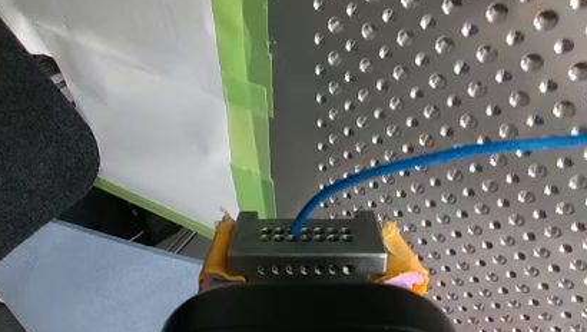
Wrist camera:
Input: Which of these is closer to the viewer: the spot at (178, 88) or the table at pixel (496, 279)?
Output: table at pixel (496, 279)
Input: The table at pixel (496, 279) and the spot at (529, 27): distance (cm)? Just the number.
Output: 18.1
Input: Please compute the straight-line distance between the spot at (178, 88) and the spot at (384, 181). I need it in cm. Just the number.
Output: 18.4
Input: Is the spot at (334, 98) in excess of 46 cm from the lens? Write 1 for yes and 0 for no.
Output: 0
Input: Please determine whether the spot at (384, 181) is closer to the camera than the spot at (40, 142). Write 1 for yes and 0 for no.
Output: 1
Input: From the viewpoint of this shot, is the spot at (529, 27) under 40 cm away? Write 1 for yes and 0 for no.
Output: 1
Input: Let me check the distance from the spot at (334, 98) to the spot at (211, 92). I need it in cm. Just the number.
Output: 11.0
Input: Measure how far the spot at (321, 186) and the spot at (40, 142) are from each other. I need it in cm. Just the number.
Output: 35.3
